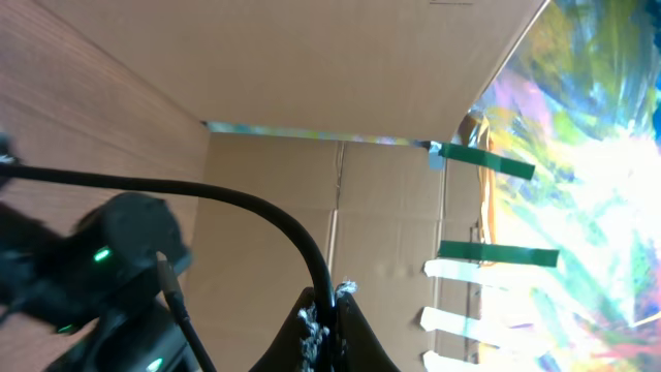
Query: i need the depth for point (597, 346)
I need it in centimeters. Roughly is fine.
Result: Approximately 87 cm.
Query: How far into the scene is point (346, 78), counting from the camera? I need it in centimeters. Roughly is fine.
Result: Approximately 68 cm.
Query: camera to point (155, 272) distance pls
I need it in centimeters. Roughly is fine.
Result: Approximately 23 cm.
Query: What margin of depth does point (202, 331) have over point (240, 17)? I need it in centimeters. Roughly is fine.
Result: Approximately 46 cm.
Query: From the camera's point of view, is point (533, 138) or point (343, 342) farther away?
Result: Point (533, 138).
